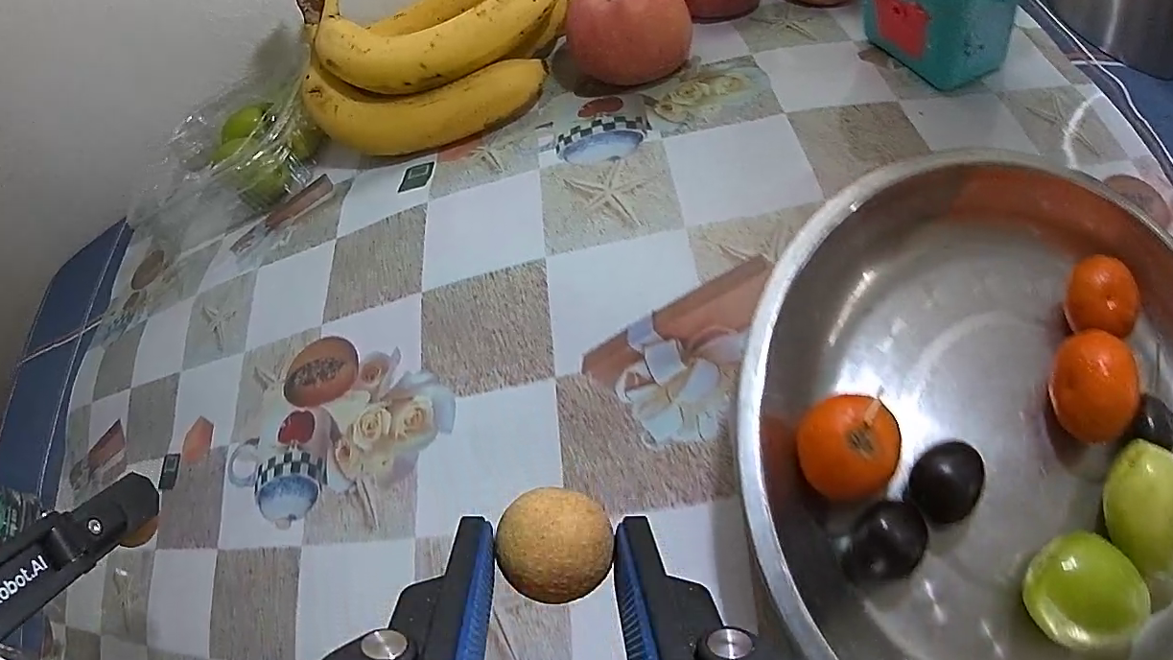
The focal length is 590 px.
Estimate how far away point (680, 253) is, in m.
0.249
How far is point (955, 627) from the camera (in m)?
0.152
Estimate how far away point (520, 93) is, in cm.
31.0
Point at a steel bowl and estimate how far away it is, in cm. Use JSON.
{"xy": [771, 339], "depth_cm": 18.7}
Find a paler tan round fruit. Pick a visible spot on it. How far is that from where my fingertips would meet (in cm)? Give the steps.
Where the fingertips would meet: at (551, 545), depth ≈ 12.9 cm
Paler tan round fruit: at (555, 559), depth ≈ 11.5 cm
Forward = object depth - fingertip depth = 11.5 - 12.9 = -1.4 cm
Right of the fingertips ≈ 0.1 cm
Down from the fingertips ≈ -0.1 cm
Straight-line distance = sqrt(forward^2 + right^2 + down^2) = sqrt((-1.4)^2 + 0.1^2 + (-0.1)^2) = 1.4 cm
